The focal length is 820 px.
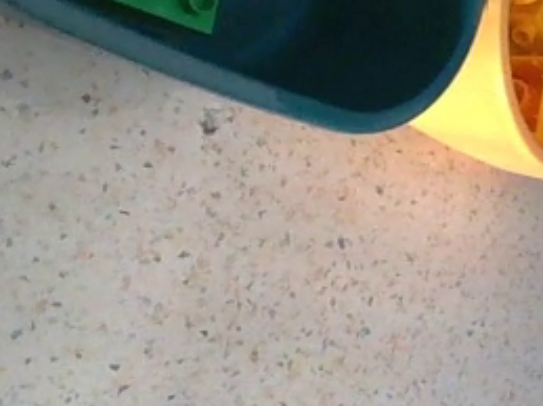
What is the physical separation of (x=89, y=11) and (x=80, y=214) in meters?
0.088

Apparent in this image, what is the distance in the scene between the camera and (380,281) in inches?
12.25

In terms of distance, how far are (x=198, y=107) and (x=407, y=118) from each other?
2.71 inches

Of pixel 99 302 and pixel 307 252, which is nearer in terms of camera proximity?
pixel 99 302

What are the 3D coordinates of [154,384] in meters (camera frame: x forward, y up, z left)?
(0.249, -0.054, 0.034)

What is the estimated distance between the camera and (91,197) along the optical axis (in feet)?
0.753

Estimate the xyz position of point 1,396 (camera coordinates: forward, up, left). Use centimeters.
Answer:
(21.9, -4.9, 6.8)

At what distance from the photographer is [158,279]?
0.246m

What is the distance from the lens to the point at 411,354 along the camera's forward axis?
32.9cm

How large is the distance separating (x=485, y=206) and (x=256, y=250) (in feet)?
0.423

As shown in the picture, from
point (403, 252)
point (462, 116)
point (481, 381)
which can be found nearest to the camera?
point (462, 116)

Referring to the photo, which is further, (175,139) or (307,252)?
(307,252)

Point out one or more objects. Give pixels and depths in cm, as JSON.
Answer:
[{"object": "teal tub", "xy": [355, 17], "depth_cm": 24.8}]

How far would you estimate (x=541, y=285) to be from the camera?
1.289 ft

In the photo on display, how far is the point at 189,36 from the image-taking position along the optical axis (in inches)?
9.08

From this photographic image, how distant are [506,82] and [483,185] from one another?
0.125m

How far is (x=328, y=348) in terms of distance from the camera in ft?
0.971

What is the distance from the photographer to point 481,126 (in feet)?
0.830
